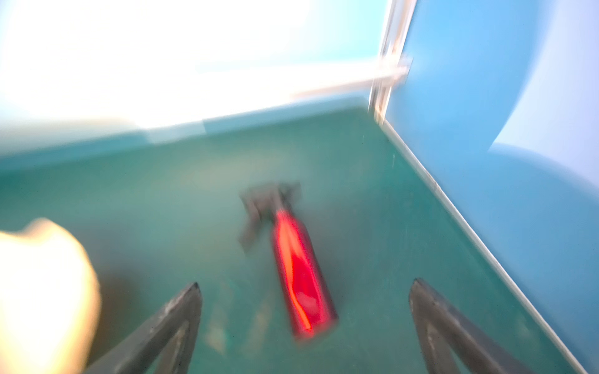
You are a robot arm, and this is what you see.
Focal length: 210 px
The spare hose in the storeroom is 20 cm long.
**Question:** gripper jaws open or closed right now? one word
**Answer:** Open

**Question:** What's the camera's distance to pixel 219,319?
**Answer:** 244 millimeters

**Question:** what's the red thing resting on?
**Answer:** It's resting on the green surface.

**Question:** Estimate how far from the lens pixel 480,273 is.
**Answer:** 263 millimeters

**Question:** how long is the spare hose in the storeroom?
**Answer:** The spare hose is 20 cm long.

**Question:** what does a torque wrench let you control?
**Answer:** How tightly a fastener is turned

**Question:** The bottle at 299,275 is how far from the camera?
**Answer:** 229 millimeters

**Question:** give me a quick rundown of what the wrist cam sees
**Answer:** A blurry view of a green surface with a red item with a dark top, which looks like a spray bottle. Two dark gripper fingers show at the bottom edge, with a pale yellowish blurred shape on the left. There are blue panels on the right and a very bright area at the back.

